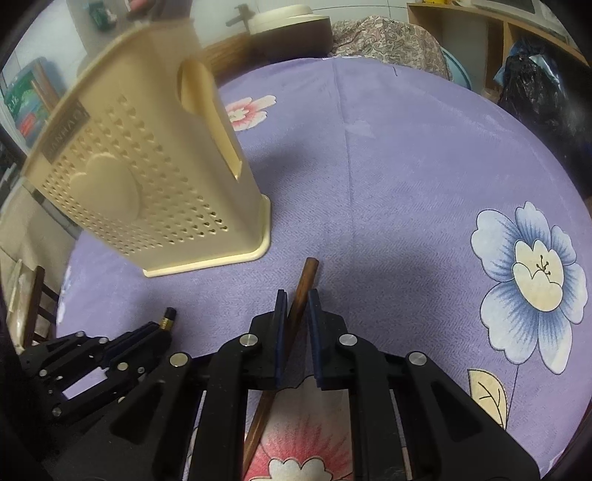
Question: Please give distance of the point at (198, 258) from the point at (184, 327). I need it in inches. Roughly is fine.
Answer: 2 inches

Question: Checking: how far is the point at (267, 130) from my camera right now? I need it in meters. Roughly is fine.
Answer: 0.26 meters

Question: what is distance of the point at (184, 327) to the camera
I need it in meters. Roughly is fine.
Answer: 0.14 meters

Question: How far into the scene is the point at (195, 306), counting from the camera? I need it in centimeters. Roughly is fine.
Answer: 15 centimeters

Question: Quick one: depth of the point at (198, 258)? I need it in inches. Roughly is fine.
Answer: 6 inches

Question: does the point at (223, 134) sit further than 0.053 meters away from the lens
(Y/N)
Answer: Y

